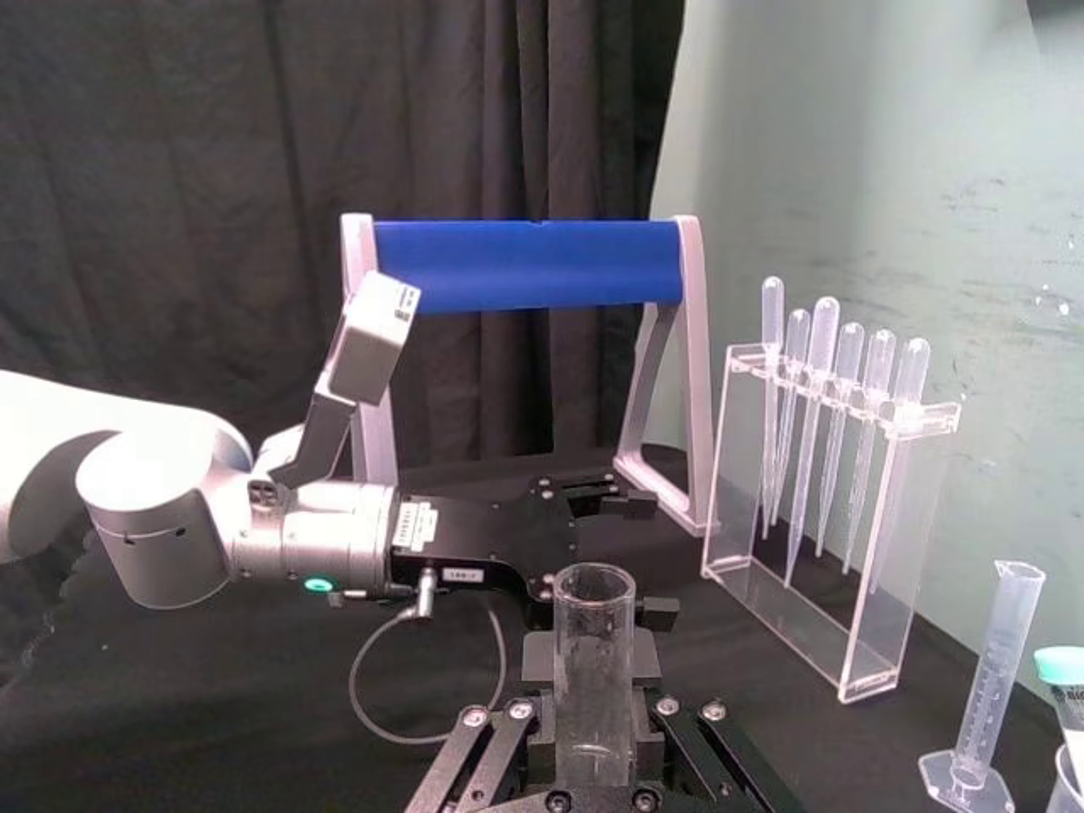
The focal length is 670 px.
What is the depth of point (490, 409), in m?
1.059
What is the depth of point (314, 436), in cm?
29.7
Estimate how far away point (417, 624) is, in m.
0.481
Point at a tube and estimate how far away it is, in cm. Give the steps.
Pixel: (593, 593)
Opposite edges: (554, 674), (630, 674)
Size in pixels = 630 - 554 = 76 px
Actual size ≈ 1.6 cm
Depth = focal length * actual size / size in pixels = 670 * 1.6 / 76 = 14.1 cm
